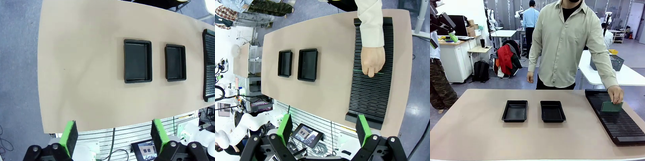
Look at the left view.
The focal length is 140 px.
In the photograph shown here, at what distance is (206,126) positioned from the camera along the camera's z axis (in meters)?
1.906

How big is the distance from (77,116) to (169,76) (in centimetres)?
49.2

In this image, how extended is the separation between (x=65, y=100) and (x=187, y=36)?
741mm

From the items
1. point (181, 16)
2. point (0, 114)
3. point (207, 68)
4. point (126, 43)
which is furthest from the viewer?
point (0, 114)

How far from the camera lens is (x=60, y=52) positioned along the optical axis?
0.540 meters

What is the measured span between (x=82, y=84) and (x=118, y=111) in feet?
0.674

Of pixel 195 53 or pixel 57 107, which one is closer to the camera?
pixel 57 107

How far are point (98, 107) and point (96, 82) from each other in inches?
4.28

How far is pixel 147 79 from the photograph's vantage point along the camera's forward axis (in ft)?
2.083

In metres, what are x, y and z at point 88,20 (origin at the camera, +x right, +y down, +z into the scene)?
(-0.082, -0.255, 0.558)

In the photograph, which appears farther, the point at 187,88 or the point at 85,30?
the point at 187,88

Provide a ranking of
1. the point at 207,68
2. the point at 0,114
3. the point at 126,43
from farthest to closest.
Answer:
the point at 0,114 → the point at 207,68 → the point at 126,43

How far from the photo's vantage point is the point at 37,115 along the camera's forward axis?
1355 mm

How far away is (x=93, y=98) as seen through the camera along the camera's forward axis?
23.25 inches

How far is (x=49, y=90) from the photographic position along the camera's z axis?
0.540 m

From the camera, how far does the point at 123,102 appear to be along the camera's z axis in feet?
2.062

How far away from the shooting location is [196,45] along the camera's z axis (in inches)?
28.73

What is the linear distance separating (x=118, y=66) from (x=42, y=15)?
40.1cm

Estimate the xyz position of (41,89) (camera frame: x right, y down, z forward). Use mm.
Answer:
(-272, 39, 531)

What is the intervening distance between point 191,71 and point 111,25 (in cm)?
53.0

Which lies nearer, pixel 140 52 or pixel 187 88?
pixel 140 52

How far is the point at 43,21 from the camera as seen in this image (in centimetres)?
50.8

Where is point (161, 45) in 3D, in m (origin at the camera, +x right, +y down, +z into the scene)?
(0.274, -0.179, 0.659)
